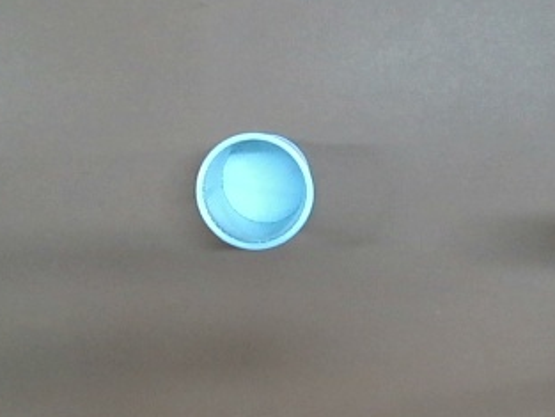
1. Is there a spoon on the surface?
No, there is no spoon in view.
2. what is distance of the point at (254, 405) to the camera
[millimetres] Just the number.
653
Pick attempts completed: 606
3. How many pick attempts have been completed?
606 pick attempts have been completed.
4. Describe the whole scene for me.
A single light blue, round, open container sits on a plain brownish-grey surface, seen from above. The rest of the surface is bare, with some soft shadows and a darker patch at the right edge.
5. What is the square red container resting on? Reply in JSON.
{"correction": "The container is round and light blue, not square and red.", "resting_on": "a plain brownish-grey surface"}
